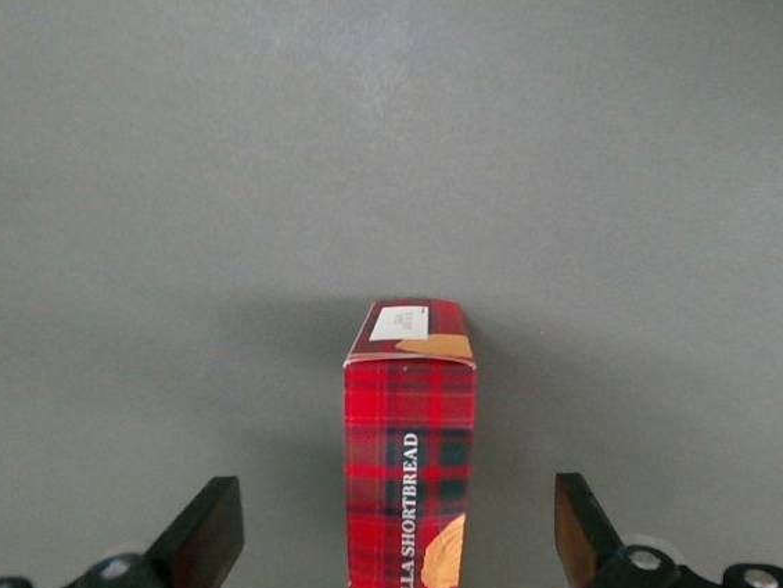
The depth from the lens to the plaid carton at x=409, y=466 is 7 inches.
